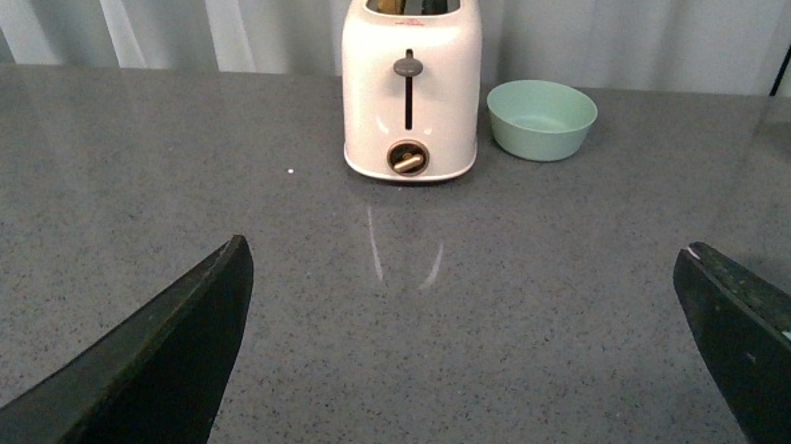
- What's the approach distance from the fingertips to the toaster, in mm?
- Approximately 332 mm
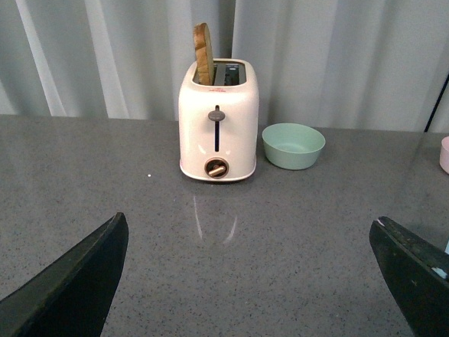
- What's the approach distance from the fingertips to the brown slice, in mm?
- Approximately 446 mm
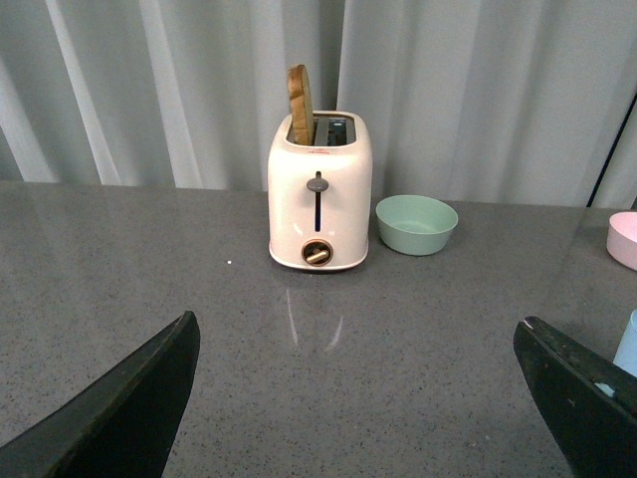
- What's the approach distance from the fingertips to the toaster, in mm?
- Approximately 337 mm
